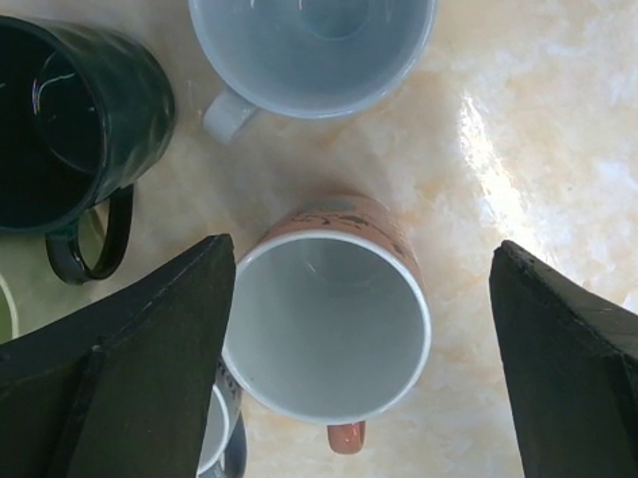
The separation between the fingertips and the dark green mug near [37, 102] measures 24 cm.
